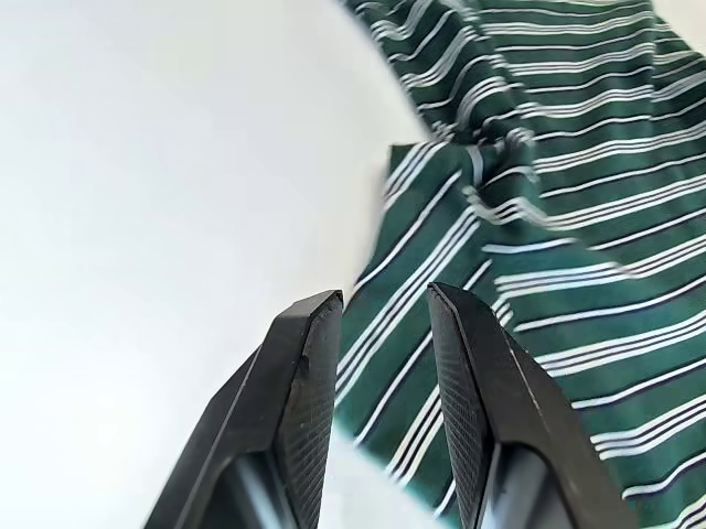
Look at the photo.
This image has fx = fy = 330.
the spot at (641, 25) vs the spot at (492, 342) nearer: The spot at (492, 342).
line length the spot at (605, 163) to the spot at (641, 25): 172 mm.
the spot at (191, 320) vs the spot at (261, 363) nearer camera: The spot at (261, 363).
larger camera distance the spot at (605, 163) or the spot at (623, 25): The spot at (623, 25).
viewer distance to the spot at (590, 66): 266 mm.
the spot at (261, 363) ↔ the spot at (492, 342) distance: 45 mm.
